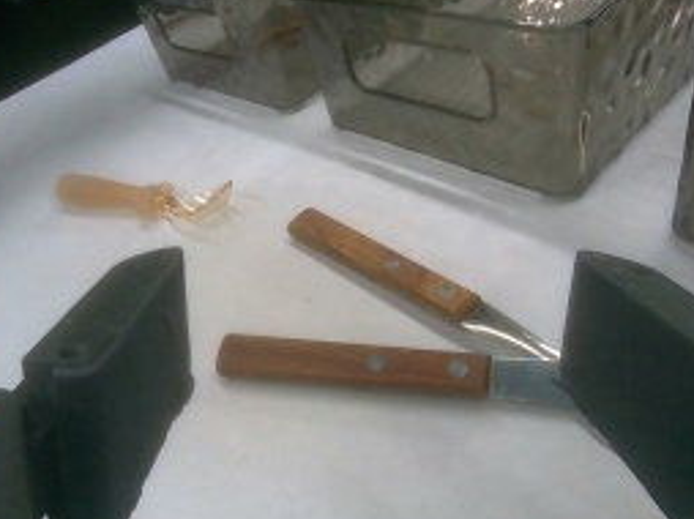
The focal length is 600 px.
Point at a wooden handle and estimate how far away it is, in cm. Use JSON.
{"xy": [269, 359], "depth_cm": 21.2}
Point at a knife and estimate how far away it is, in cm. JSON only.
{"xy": [331, 239], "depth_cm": 25.5}
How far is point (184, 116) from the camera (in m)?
0.40
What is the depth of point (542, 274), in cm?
22.3
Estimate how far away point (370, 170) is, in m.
0.30
